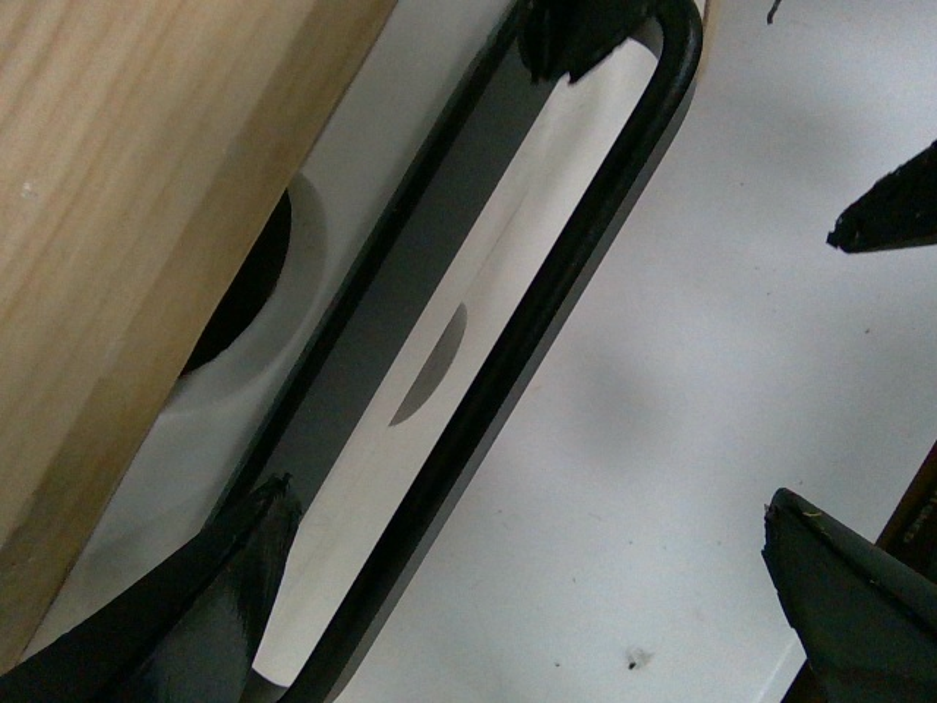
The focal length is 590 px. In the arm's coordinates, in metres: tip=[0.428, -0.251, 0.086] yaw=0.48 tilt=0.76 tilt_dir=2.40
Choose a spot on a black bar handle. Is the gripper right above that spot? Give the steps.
Black bar handle: at (520, 368)
Spot straight below the gripper: (603, 475)
Gap right in the picture ≈ 0.001 m
Gap up in the picture ≈ 0.020 m
Picture right, in the arm's axes = (cos(yaw), sin(yaw)) = (cos(0.48), sin(0.48)) = (0.887, 0.462)
Picture up, in the arm's axes = (-sin(yaw), cos(yaw)) = (-0.462, 0.887)
Move = gap right · picture right + gap up · picture up = 0.001 · (0.887, 0.462) + 0.020 · (-0.462, 0.887) = (-0.008, 0.018) m
Target = tip + move = (0.428, -0.251) + (-0.008, 0.018) = (0.420, -0.233) m
Distance to move = √((-0.008)² + 0.018²) = 0.01970 m
Lined up (within 0.02 m)? 0.01970 < 0.02, so yes
